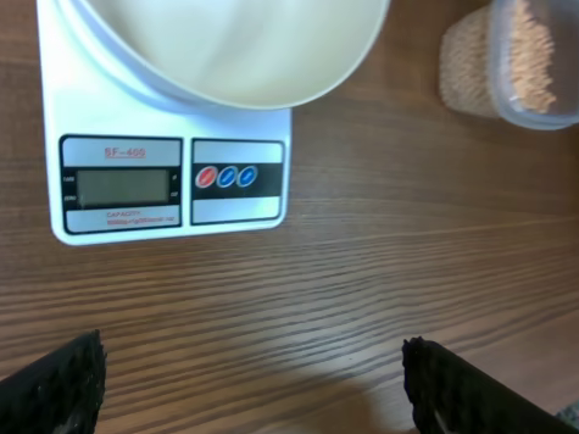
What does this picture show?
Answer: It shows a wooden tabletop with a white bowl on a digital scale, a clear container of tan grain-like pieces, and two dark gripper fingers in the foreground.
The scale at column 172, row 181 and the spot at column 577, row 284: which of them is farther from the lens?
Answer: The spot at column 577, row 284.
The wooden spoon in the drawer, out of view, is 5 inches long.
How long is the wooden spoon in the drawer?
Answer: 5 inches long
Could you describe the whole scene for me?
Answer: A white digital kitchen scale with a white bowl on it sits at the upper left of a brown wooden surface. At the upper right is a clear container holding small tan pieces that look like grains. Two dark gripper fingers poke in from the bottom corners.
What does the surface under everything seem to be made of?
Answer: It seems to be made of brown wood with visible grain.
